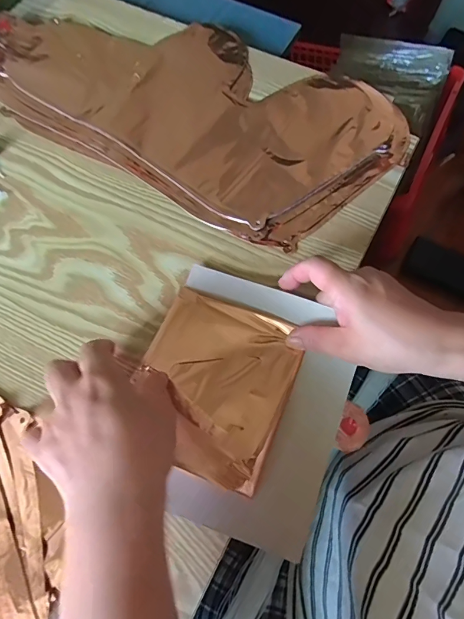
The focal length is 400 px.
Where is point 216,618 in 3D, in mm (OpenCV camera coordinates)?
(-16, 336, 430)

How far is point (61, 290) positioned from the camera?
38.3 centimetres

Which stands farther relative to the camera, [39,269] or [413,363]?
[39,269]

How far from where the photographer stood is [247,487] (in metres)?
0.292

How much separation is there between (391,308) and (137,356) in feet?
0.693

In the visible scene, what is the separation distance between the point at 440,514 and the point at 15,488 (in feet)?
1.038

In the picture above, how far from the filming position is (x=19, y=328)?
374 millimetres

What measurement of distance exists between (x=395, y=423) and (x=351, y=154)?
295 millimetres

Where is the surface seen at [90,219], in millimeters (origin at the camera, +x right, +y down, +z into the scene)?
(-135, -87, 410)

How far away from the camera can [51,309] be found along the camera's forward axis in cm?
37.8

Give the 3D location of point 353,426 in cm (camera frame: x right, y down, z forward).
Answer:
(10.2, 9.8, 32.4)

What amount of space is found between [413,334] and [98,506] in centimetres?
21.9

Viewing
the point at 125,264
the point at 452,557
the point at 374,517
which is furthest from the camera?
the point at 125,264

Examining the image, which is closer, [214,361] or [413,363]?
[413,363]

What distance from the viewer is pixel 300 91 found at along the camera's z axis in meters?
0.440

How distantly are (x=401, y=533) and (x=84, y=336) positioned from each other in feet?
0.987

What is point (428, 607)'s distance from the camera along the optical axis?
0.736 feet

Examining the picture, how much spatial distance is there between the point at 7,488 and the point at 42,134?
1.147 feet

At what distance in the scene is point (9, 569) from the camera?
0.969 feet

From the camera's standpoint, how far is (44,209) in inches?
16.47

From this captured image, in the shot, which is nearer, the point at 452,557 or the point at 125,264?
the point at 452,557

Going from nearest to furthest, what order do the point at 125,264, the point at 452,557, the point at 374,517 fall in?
the point at 452,557
the point at 374,517
the point at 125,264

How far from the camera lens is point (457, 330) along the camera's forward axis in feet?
0.878
